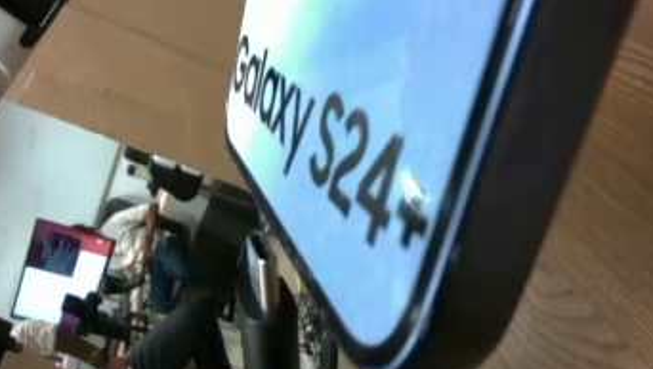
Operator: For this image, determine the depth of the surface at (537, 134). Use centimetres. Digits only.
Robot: 3.8
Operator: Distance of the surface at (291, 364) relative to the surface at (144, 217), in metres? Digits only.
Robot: 3.541
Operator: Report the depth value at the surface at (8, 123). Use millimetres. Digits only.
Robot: 3382
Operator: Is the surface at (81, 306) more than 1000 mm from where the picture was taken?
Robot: yes
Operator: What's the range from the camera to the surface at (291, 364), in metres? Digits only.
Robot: 0.086
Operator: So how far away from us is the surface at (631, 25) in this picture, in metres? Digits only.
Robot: 0.479
